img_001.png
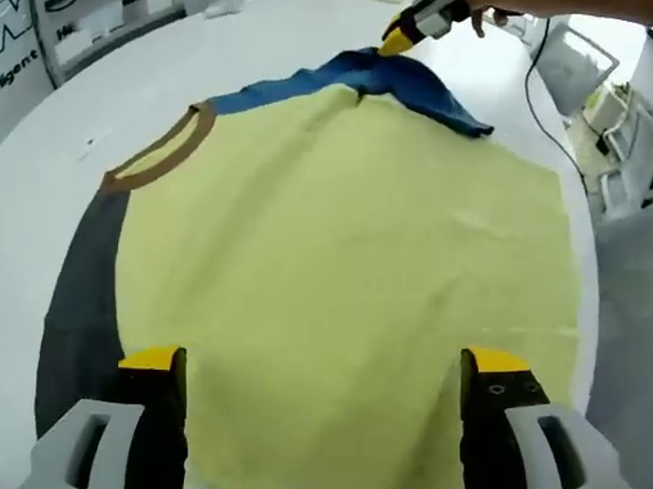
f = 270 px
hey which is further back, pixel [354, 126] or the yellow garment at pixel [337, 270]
That would be pixel [354, 126].
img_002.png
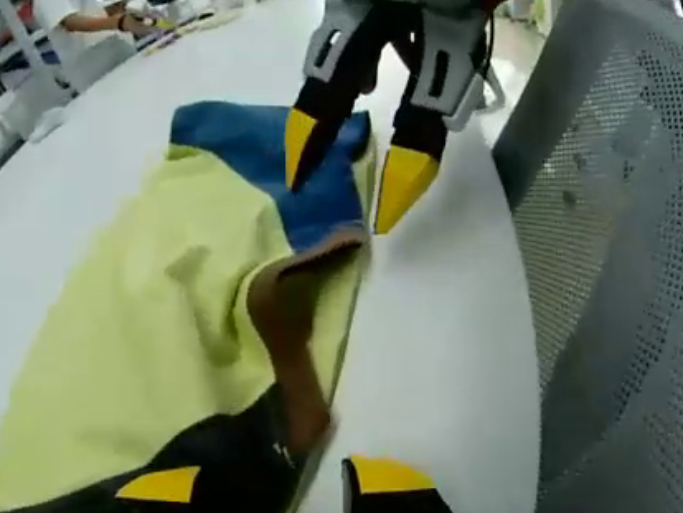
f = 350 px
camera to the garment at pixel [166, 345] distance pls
Depth: 0.166m.
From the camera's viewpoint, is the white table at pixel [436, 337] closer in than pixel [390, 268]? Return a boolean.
true
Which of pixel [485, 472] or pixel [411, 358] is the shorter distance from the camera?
Pixel [485, 472] is closer.
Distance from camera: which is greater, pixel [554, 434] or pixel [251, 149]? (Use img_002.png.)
Pixel [251, 149], by depth.
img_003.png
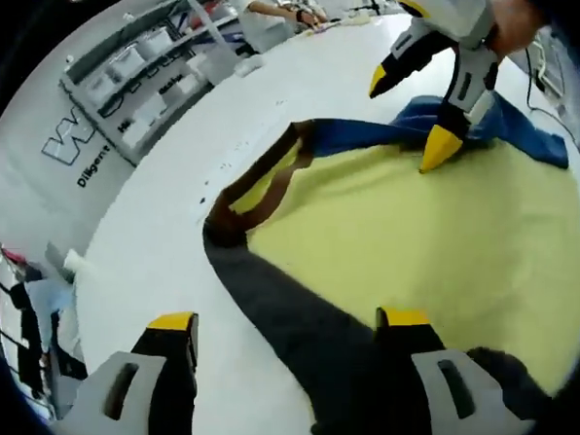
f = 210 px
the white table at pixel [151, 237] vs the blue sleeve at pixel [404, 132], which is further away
The white table is the more distant one.
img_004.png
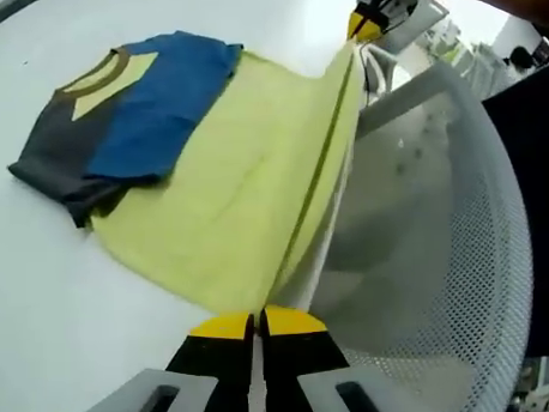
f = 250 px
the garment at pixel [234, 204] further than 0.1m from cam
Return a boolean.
true
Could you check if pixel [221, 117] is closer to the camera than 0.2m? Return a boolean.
false
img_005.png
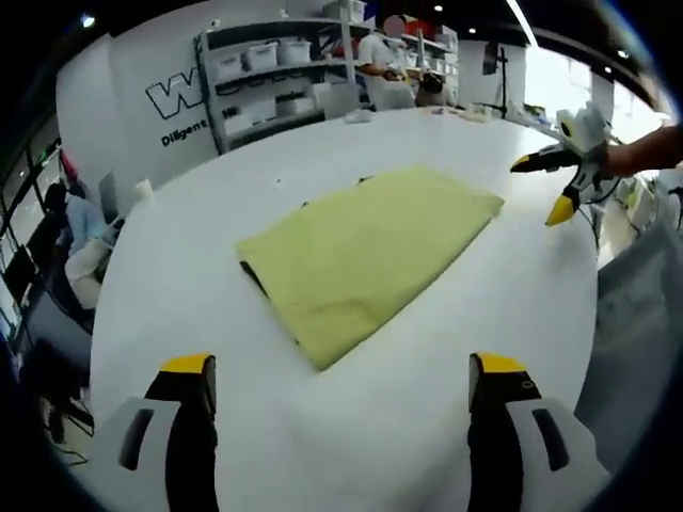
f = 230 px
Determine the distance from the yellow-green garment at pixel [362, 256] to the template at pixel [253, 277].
roughly 0.127m
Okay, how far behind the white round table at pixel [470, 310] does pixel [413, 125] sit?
Looks like 0.618m.
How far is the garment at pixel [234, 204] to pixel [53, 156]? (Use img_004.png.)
It's about 0.199m.
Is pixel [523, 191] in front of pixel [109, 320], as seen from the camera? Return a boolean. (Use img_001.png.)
false
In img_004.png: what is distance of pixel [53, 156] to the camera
Pixel [53, 156] sits about 0.181m away.
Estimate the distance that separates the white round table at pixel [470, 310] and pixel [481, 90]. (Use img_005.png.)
Estimated: 5.171m.
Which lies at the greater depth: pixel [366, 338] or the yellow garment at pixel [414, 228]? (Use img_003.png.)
That's the yellow garment at pixel [414, 228].
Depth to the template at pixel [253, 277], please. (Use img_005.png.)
0.246m, roughly.
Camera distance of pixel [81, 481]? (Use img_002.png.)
That's 0.111m.
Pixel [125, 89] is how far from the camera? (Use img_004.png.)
I'd estimate 0.260m.
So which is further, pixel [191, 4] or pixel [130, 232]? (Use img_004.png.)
Pixel [191, 4].
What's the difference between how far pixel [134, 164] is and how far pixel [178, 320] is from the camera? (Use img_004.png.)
0.040m farther.
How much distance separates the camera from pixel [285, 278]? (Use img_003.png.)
0.151m or so.
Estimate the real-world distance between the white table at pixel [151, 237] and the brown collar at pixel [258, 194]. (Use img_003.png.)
I'd say 0.216m.
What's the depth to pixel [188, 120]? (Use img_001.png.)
Approximately 0.239m.
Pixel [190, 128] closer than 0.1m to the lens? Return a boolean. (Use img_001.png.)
false
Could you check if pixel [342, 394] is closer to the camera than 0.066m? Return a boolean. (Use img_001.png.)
false
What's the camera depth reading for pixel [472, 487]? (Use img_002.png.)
Approximately 0.109m.
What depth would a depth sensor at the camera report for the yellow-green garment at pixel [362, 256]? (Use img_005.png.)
0.248m.
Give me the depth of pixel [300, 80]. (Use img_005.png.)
It's roughly 2.210m from the lens.
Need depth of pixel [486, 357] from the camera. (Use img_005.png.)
The camera is 0.088m from pixel [486, 357].
